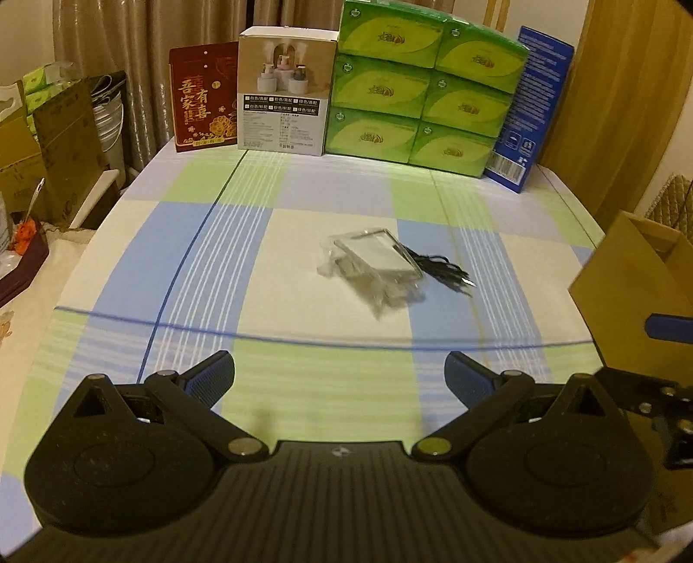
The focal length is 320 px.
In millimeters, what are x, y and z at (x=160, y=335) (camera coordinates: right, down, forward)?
(-148, 50, 235)

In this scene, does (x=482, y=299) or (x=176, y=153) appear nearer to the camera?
(x=482, y=299)

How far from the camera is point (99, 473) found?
4.1cm

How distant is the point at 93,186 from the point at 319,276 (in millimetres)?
1118

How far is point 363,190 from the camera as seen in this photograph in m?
0.414

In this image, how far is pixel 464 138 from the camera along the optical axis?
0.442 m

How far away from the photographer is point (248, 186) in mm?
391

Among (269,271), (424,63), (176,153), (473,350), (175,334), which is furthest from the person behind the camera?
(176,153)

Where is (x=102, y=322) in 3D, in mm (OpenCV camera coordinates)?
(-213, 43, 229)

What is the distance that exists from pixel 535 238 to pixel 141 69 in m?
1.507

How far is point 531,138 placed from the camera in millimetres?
421

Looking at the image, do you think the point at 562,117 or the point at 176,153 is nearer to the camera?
the point at 176,153

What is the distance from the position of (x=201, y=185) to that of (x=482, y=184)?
1.408 ft

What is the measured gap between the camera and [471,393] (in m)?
0.108

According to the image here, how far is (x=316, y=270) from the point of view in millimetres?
308

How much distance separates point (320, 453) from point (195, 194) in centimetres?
38.0

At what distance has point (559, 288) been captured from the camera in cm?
33.9

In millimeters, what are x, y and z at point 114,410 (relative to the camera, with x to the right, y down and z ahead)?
(-58, 35, 63)

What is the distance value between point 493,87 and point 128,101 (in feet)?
4.670

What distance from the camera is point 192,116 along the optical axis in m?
0.396

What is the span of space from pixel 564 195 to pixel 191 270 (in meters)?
0.668

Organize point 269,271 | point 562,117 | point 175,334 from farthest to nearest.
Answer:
point 562,117 > point 269,271 > point 175,334

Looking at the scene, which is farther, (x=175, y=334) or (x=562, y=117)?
(x=562, y=117)
